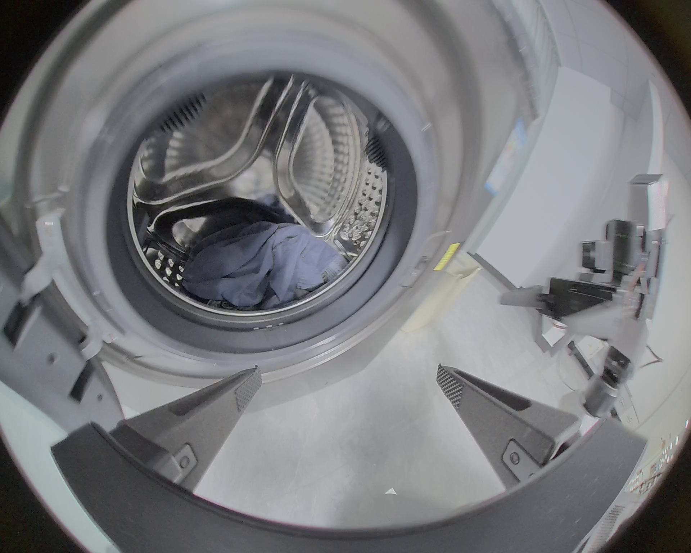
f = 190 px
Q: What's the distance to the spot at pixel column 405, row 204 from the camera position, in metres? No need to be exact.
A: Looks like 0.18 metres.
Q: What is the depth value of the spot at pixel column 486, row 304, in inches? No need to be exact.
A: Roughly 50 inches from the viewpoint.
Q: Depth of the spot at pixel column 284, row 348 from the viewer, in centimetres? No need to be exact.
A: About 25 centimetres.
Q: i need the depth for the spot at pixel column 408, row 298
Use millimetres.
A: Close to 319 millimetres.
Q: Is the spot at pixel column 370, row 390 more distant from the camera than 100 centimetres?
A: No
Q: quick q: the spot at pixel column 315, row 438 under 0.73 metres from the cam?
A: Yes
